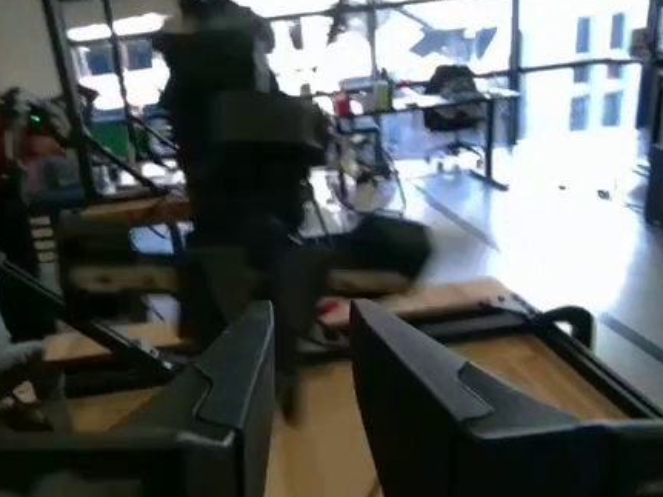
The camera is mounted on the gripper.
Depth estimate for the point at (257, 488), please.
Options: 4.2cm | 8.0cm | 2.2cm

8.0cm

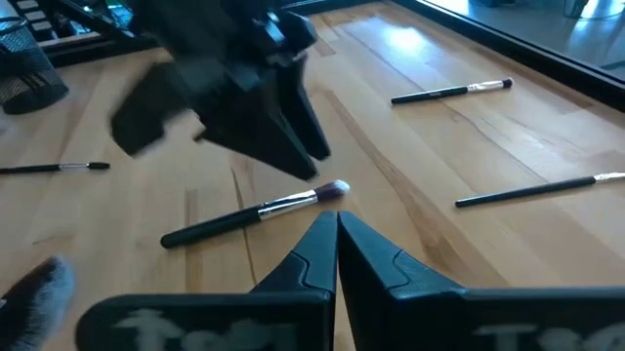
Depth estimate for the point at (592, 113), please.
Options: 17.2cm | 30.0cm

30.0cm

